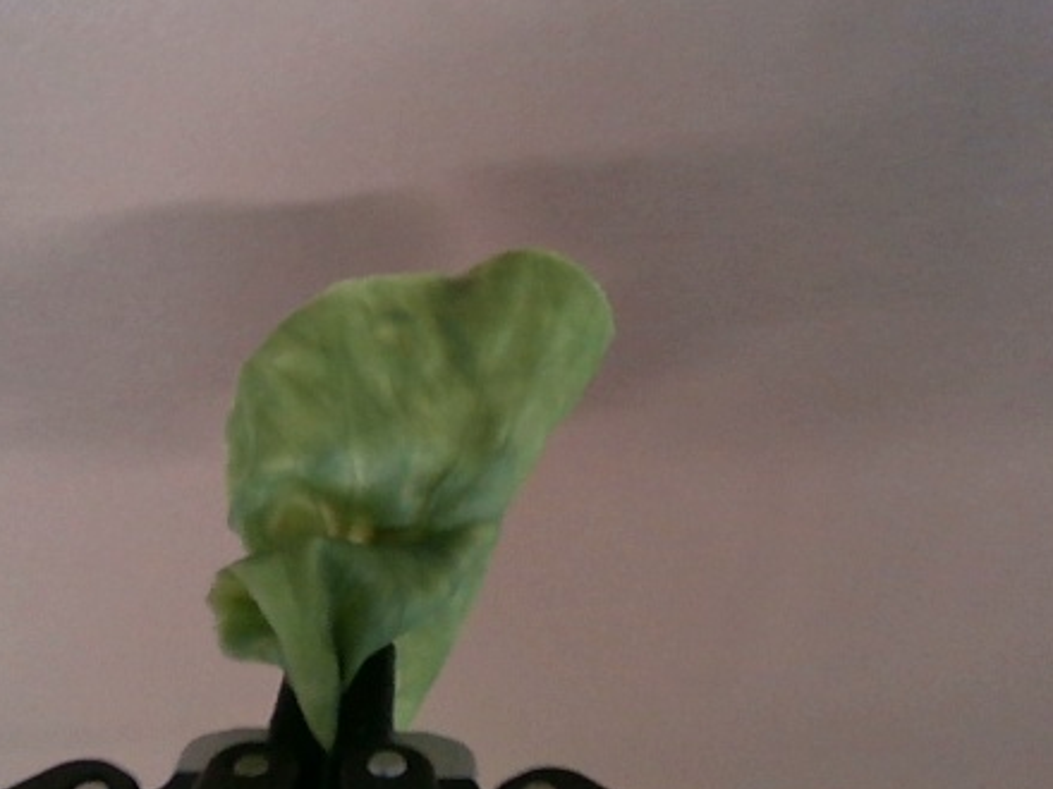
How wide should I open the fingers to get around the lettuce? Looks like 5cm.
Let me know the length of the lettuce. 8cm end to end.
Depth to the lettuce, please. Around 16cm.
